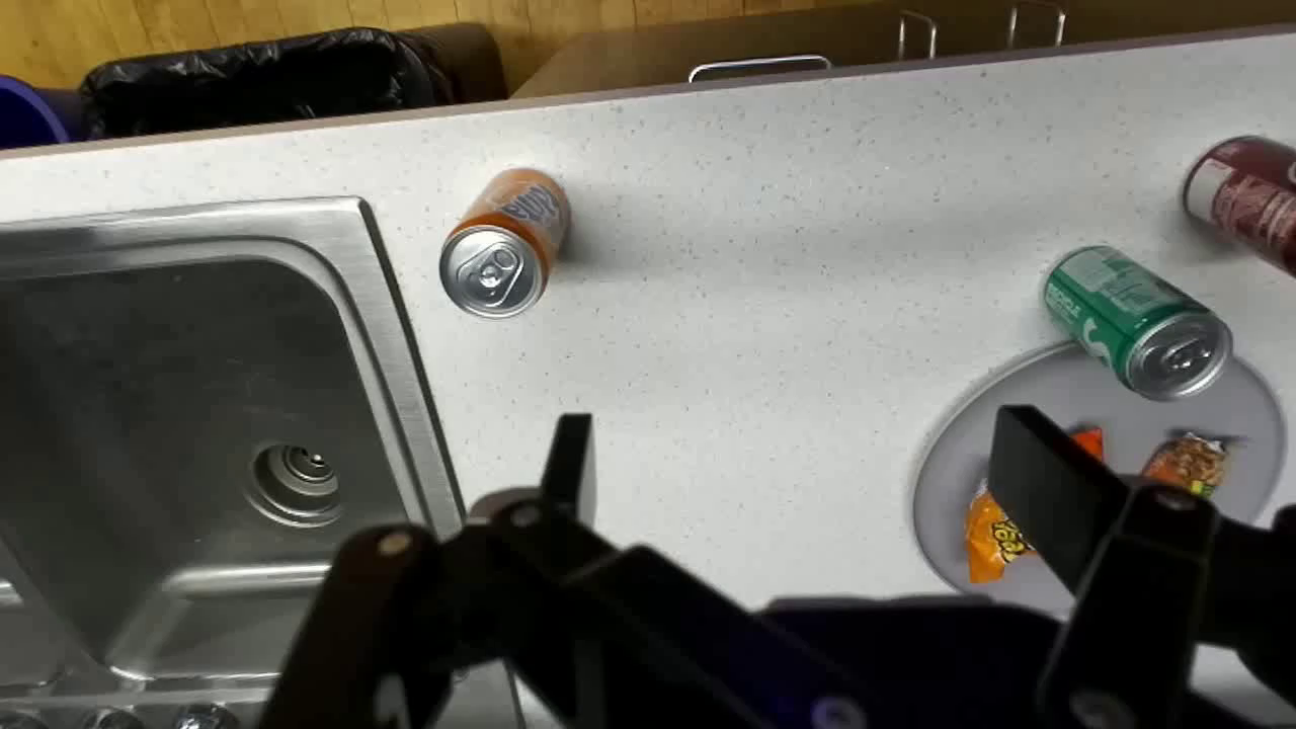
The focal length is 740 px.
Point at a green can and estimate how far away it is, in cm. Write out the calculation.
Position in the image: (1139, 319)
Edge pixels: (1105, 363), (1165, 280)
Size in pixels = √((1165 - 1105)² + (363 - 280)²) = 102 px
Actual size ≈ 5.6 cm
Distance from the camera = focal length · actual size / size in pixels = 740 · 5.6 / 102 = 40.6 cm
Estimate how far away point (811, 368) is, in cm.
51.7
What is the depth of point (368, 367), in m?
0.53
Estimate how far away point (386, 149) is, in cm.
45.9
